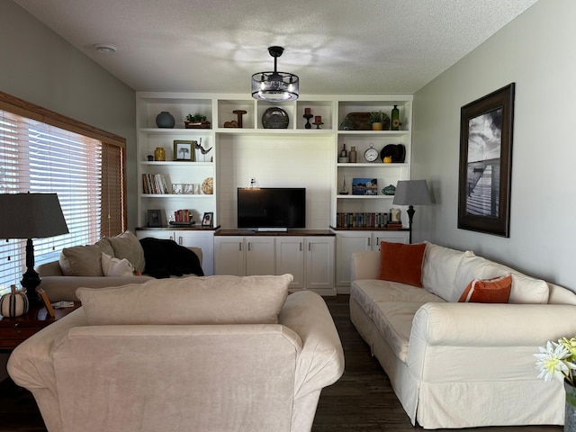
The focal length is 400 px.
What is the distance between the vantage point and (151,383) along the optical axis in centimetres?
160

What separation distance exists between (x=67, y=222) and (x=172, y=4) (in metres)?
2.14

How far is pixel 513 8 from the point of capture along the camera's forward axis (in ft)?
9.43

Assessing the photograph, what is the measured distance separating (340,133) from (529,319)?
366cm

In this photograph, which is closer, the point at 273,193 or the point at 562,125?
the point at 562,125

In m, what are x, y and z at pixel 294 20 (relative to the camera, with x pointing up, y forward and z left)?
(1.51, 3.07, -0.05)

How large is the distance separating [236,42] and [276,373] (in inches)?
115

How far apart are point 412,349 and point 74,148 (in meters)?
3.38

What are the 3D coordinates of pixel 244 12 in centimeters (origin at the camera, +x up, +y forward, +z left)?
(151, 296, 32)

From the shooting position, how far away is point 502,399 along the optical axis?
2.27 m

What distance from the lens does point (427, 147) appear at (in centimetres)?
484

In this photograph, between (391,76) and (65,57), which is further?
(391,76)

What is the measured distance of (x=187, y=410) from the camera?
1.65 meters

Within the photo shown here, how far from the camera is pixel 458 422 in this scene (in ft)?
7.46

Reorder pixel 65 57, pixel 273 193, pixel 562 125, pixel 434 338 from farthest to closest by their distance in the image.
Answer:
pixel 273 193
pixel 65 57
pixel 562 125
pixel 434 338

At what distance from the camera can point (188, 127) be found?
5332 mm

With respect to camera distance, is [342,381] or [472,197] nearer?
[342,381]

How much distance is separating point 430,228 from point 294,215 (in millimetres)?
1778

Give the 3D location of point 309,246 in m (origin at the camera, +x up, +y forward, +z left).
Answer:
(-0.40, 5.21, -0.28)

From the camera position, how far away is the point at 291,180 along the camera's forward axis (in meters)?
5.73

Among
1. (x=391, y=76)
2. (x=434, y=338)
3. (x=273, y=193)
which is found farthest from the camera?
(x=273, y=193)

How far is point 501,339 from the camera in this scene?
82.8 inches

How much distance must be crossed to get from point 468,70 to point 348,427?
3.28m
